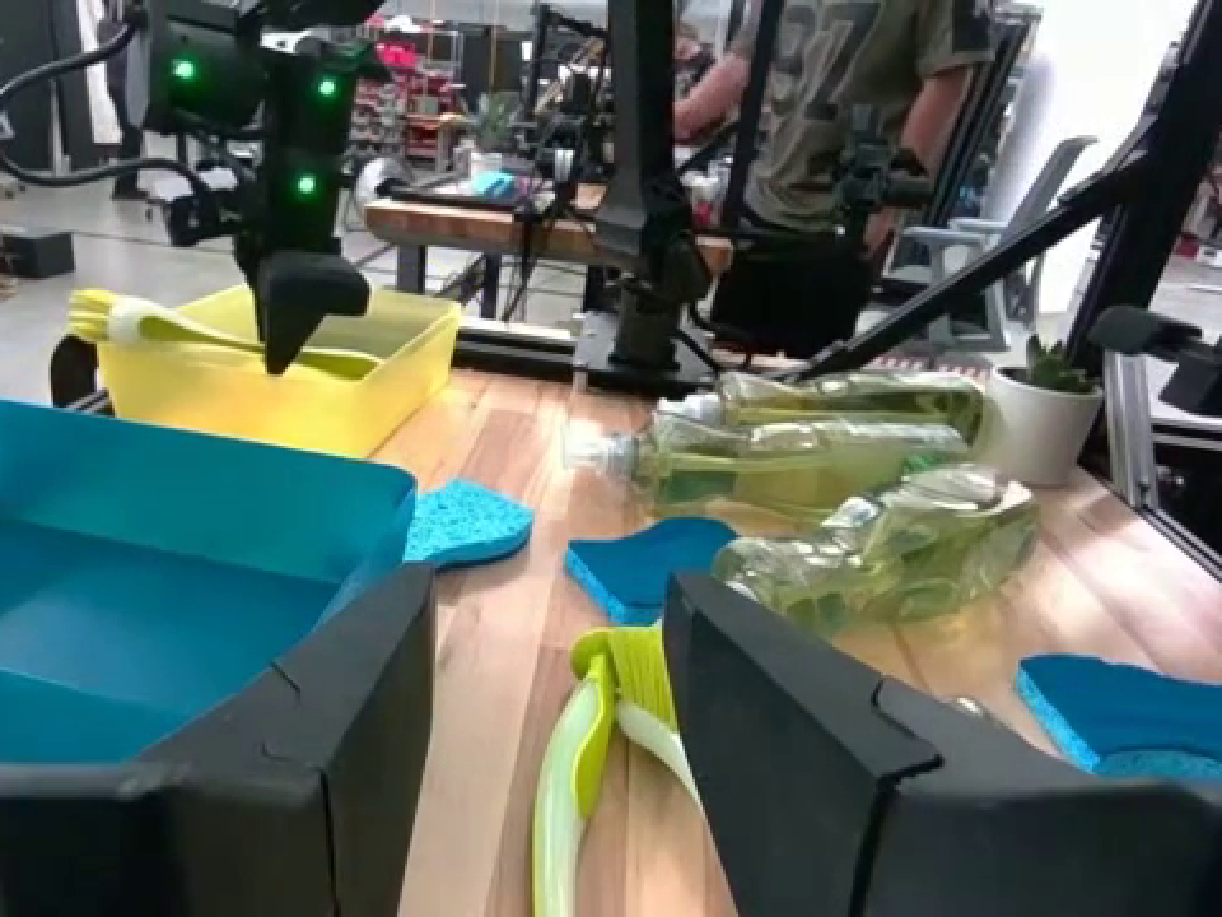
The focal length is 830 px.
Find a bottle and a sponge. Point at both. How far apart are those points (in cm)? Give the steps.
Bottle: at (925, 543), depth ≈ 40.8 cm
Sponge: at (472, 523), depth ≈ 45.7 cm
Offset in the image plane ≈ 22.6 cm
Depth offset = 45.7 - 40.8 = 4.9 cm
Straight-line distance = √(offset in the image plane² + depth offset²) = √(22.6² + 4.9²) = 23.1 cm
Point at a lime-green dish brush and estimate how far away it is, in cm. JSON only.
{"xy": [120, 319], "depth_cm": 51.7}
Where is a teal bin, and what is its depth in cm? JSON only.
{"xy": [14, 582], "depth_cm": 39.7}
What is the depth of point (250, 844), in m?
0.040
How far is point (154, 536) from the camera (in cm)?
43.3
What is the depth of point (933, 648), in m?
0.414
